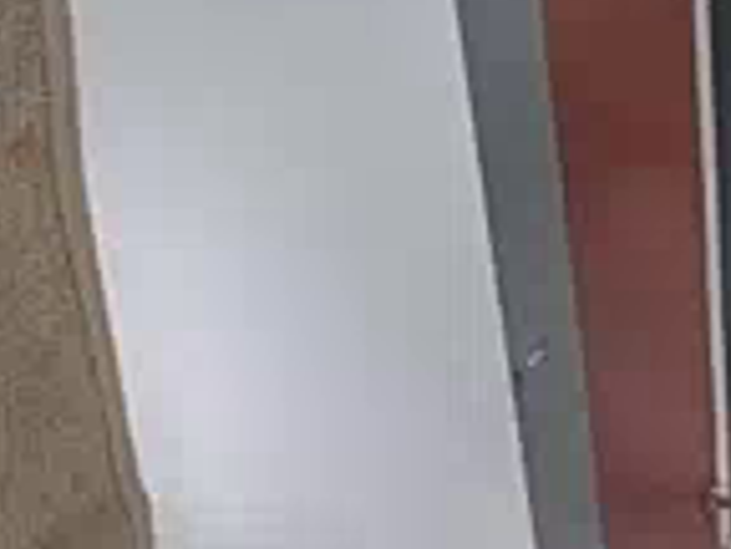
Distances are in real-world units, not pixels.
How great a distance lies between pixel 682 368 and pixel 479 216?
2.822 metres

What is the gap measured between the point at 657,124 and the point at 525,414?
91.2 cm

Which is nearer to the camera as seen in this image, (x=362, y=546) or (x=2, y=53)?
(x=2, y=53)

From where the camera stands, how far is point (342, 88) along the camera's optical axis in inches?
16.71

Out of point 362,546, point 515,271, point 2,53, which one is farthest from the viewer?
point 515,271

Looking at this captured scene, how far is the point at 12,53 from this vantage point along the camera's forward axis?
0.310 m

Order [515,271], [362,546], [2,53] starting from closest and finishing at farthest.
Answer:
[2,53] → [362,546] → [515,271]

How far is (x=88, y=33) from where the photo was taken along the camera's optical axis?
33.0 cm

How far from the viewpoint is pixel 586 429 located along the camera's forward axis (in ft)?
8.750

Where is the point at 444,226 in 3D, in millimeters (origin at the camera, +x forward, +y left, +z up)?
(488, -35, 20)

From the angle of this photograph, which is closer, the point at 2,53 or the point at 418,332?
the point at 2,53

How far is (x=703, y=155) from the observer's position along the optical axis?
3.108m

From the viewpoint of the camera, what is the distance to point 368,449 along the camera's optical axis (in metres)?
0.460

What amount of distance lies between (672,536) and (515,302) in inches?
53.48

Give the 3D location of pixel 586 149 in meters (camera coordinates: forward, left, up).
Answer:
(2.499, -0.498, 0.276)

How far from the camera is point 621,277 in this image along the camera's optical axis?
2.739 meters

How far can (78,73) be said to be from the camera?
328 millimetres

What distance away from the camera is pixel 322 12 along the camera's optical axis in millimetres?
412

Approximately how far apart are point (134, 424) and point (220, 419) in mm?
40

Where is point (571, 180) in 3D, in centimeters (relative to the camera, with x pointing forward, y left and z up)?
(244.8, -45.5, 20.4)

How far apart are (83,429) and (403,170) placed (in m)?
0.185
